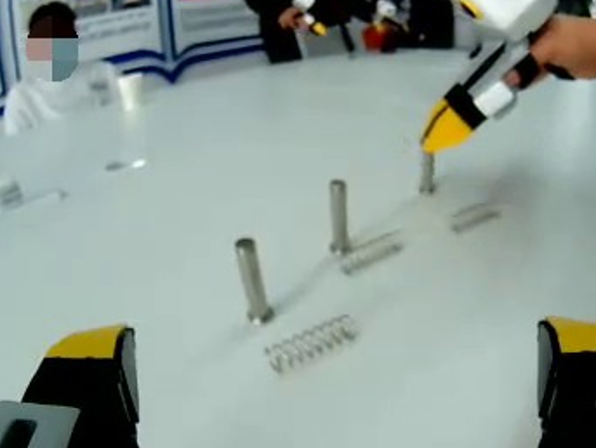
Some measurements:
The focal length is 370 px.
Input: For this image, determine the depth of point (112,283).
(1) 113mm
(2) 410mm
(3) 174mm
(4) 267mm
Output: 4
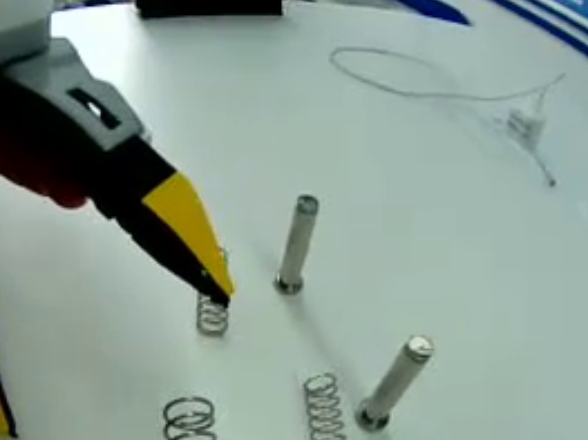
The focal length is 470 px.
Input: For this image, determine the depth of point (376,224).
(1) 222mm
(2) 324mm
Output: 2
